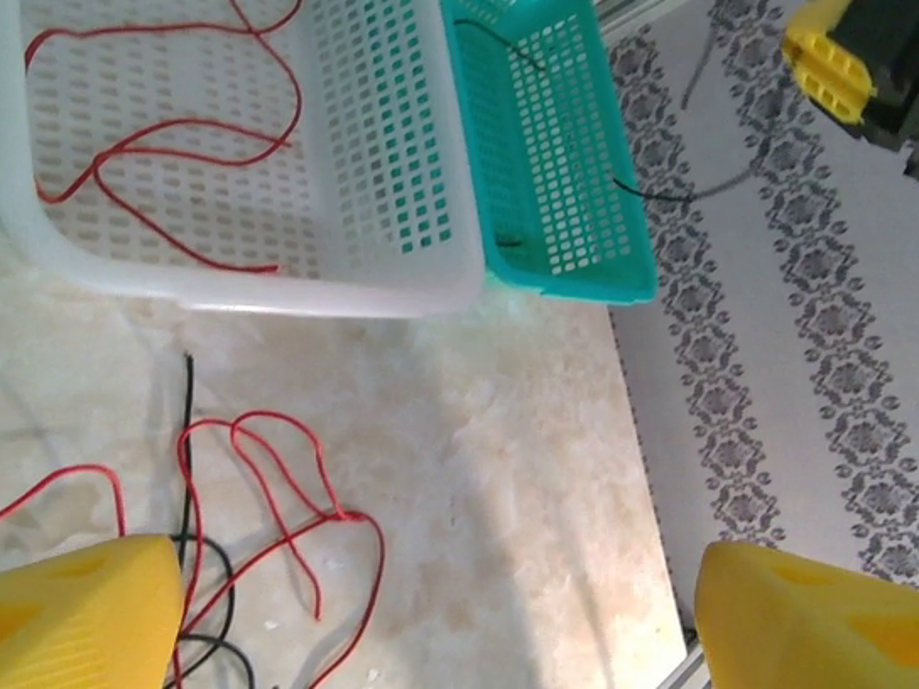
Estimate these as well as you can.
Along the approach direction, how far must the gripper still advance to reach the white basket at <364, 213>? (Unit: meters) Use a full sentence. The along-axis distance from the fingertips to the white basket at <364, 213> works out to 0.366 m.
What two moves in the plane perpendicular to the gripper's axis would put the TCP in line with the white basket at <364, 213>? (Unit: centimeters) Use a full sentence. The in-plane displacement from the gripper axis to the white basket at <364, 213> amounts to 5.0 cm left and 5.4 cm down.
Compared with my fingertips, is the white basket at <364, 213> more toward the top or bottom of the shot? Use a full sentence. The white basket at <364, 213> is nearer the top of the shot than the fingertips.
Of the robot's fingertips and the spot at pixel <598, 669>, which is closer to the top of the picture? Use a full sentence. The robot's fingertips are closer to the top edge than the spot at pixel <598, 669>.
